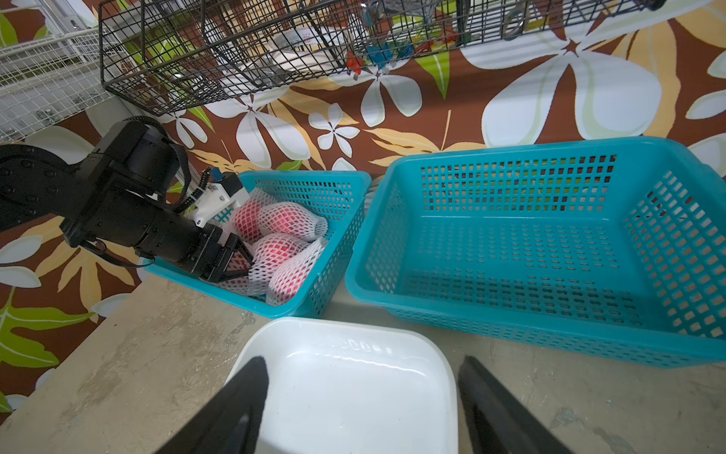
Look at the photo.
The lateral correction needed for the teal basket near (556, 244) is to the right.
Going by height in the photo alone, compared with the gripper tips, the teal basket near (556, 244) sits higher.
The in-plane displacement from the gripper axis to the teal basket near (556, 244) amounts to 27 cm to the right and 9 cm down.
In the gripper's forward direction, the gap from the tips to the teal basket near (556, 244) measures 25 cm.
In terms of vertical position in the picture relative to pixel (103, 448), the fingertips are further up.
